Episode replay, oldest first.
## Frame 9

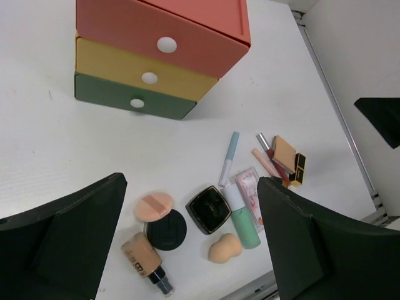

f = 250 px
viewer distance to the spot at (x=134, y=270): 35.3 cm.
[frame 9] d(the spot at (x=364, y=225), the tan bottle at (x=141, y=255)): 31.3 cm.
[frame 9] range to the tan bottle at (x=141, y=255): 33.4 cm.
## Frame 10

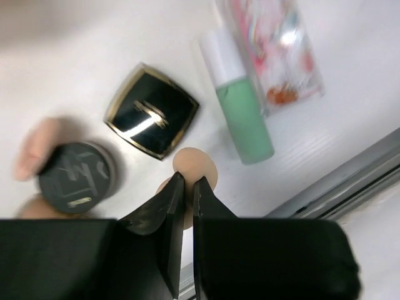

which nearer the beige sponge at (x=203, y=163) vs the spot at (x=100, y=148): The beige sponge at (x=203, y=163).
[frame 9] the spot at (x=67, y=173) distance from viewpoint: 35.3 cm.
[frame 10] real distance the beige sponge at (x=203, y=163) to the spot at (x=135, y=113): 8.5 cm.
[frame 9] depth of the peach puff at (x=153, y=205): 36.3 cm.
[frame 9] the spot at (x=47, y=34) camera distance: 40.2 cm.
